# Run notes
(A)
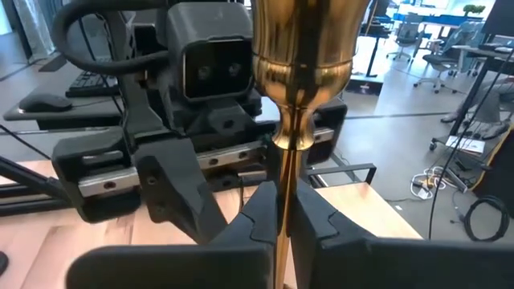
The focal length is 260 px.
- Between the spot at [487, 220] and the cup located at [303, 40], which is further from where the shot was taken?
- the spot at [487, 220]
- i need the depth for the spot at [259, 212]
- About 7.4 cm from the camera.
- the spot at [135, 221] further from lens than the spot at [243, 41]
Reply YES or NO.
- YES
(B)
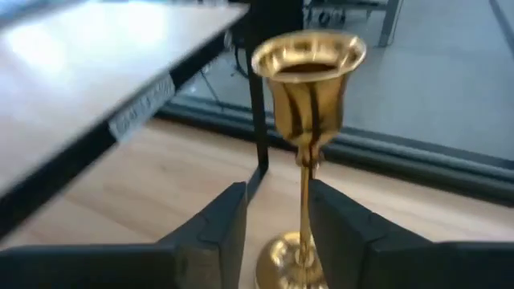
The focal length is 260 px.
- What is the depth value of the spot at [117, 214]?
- About 23.6 cm.
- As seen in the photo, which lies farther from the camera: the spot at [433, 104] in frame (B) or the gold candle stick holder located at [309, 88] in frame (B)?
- The spot at [433, 104] in frame (B) is further.
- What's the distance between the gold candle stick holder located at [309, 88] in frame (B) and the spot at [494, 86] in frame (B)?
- About 226.4 cm.
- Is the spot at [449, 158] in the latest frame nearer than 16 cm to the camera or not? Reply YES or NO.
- NO
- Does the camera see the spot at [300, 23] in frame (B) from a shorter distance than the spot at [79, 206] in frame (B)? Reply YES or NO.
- NO
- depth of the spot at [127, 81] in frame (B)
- Its depth is about 10.4 cm.
